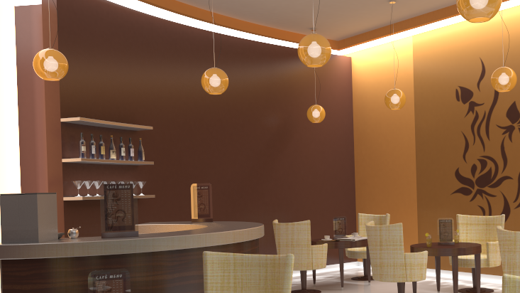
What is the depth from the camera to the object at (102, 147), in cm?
737.3
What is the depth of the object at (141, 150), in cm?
800.4
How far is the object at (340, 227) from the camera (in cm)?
928.1
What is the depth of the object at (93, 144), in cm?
722.4
